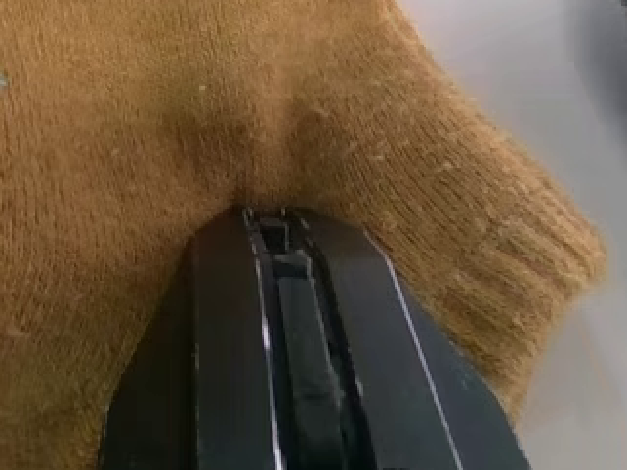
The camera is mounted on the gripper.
<question>How far away from the viewer does the surface at column 612, row 149 sit (m)? Roughly is fine.</question>
<answer>0.13 metres.</answer>
<question>How far from the camera would you say the surface at column 139, row 389 is (m)? Roughly is fine.</question>
<answer>0.06 metres.</answer>
<question>Is the distance from the camera to the surface at column 567, row 391 smaller than the distance from the camera to the surface at column 297, row 348? Write 1 for yes and 0 for no.</question>
<answer>0</answer>
